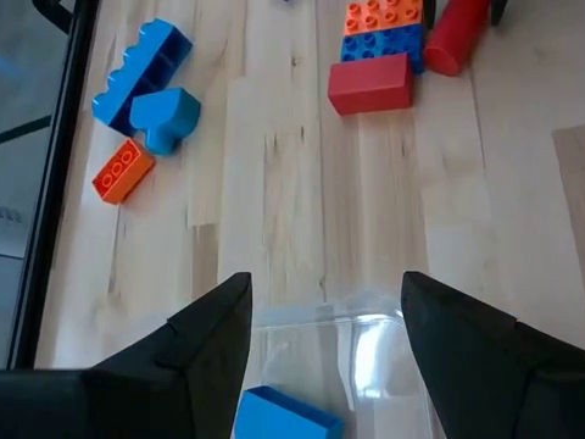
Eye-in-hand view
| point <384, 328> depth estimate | 27.4 cm |
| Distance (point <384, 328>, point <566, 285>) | 11.4 cm |
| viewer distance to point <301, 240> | 31.8 cm |
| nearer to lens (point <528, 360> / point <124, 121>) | point <528, 360> |
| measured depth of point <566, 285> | 23.7 cm |
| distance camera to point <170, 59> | 42.8 cm |
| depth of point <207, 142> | 39.1 cm |
